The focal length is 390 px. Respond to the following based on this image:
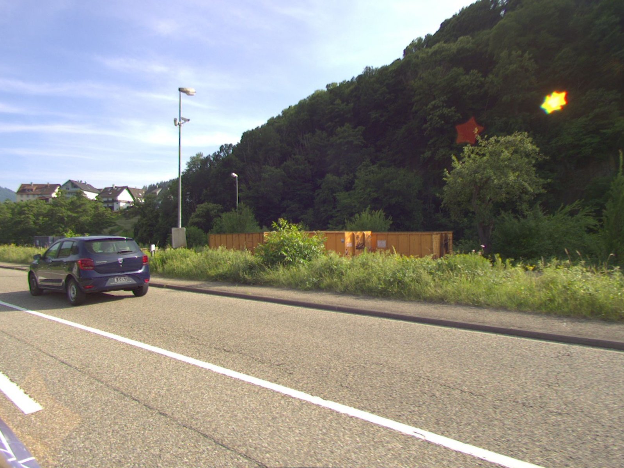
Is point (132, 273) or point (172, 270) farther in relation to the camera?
point (172, 270)

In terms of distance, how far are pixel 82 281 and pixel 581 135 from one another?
282 feet

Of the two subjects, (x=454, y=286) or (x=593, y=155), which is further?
(x=593, y=155)

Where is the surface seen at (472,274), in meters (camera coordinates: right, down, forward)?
(3.32, 0.82, 8.13)

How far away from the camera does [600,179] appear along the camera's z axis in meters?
63.7

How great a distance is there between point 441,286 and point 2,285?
14.4 meters

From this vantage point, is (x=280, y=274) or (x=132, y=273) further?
(x=280, y=274)

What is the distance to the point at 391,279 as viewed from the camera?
8.60 meters

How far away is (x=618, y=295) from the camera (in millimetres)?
6187

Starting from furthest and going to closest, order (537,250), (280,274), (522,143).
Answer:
(522,143), (537,250), (280,274)

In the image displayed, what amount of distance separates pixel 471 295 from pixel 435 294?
25.4 inches

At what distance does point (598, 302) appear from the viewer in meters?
6.24

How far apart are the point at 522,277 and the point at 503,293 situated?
0.53 m

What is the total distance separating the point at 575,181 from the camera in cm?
7331

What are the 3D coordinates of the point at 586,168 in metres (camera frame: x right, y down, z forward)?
(50.45, -11.73, 72.68)

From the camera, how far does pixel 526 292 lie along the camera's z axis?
23.3ft

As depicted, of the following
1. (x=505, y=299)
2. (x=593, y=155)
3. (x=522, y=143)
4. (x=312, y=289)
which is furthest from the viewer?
(x=593, y=155)

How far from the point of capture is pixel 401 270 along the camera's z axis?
27.3ft

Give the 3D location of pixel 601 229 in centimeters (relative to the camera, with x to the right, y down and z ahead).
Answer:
(1504, -20, 2056)

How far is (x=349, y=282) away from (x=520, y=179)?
59.0ft

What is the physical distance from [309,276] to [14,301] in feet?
23.8

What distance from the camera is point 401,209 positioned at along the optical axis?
80.1 m

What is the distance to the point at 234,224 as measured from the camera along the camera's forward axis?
38.6 m
